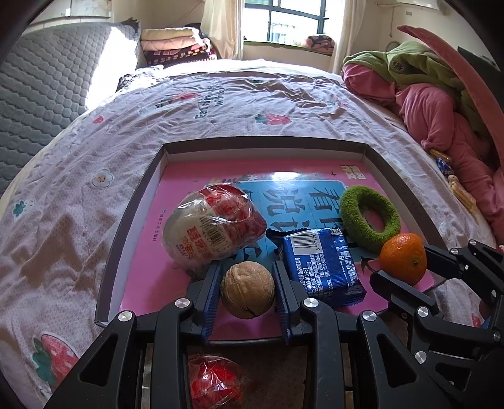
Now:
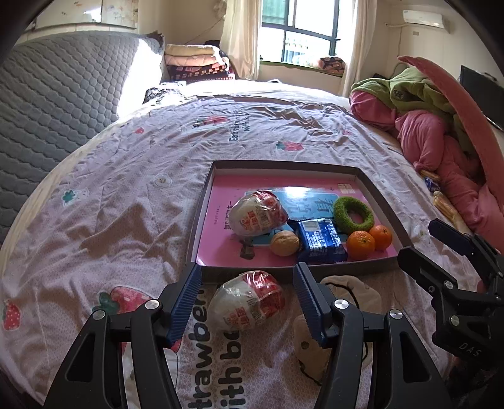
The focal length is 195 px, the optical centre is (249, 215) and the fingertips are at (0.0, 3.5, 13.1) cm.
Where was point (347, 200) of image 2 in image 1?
[361, 192]
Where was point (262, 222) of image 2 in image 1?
[214, 246]
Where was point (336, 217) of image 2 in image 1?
[345, 220]
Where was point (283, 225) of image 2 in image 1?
[259, 239]
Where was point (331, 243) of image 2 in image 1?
[341, 278]
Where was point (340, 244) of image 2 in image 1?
[355, 279]
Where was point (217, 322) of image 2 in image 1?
out of view
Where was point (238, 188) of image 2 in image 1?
[196, 180]
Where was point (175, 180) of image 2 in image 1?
[119, 175]
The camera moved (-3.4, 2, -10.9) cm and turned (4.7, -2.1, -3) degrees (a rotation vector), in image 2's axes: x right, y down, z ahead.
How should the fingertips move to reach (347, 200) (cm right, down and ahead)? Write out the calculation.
Match in image 1: (361, 192)
Lens distortion: large, but it mostly cancels out here
Without the rotation = (361, 192) rotated by (-4.7, 2.1, 3) degrees = (371, 214)
Disparity in x = 371 - 347 = 24 px
Pixels from centre = 371 - 249 = 122 px
Depth = (focal length * move right - pixels from centre * move ahead) / disparity = (195 * (-3.4) - 122 * (-10.9)) / 24 = (-663 - (-1329.8)) / 24 = 666.8 / 24 = 27.8 cm
Right of the camera ~ 15.5 cm
Down from the camera ~ -2.4 cm
Offset = (right, down, depth) - fingertips = (15.5, -2.4, 27.8) - (0.0, 3.5, 13.1) = (15.5, -5.9, 14.7) cm
Between the fingers? no
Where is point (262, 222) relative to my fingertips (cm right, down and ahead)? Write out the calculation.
Match in image 1: (214, 246)
Lens distortion: small
Without the rotation = (214, 246) rotated by (-4.7, 2.1, 3) degrees = (219, 261)
Disparity in x = 219 - 262 = -43 px
Pixels from centre = 219 - 249 = -30 px
Depth = (focal length * move right - pixels from centre * move ahead) / disparity = (195 * (-3.4) - (-30) * (-10.9)) / (-43) = (-663 - 327) / (-43) = -990 / (-43) = 23.0 cm
Right of the camera = (x - centre x) * depth / focal length = (262 - 249) * 23.0 / 195 = 1.5 cm
Down from the camera = (y - centre y) * depth / focal length = (222 - 215) * 23.0 / 195 = 0.8 cm
Offset = (right, down, depth) - fingertips = (1.5, 0.8, 23.0) - (0.0, 3.5, 13.1) = (1.5, -2.7, 9.9) cm
Between the fingers? no
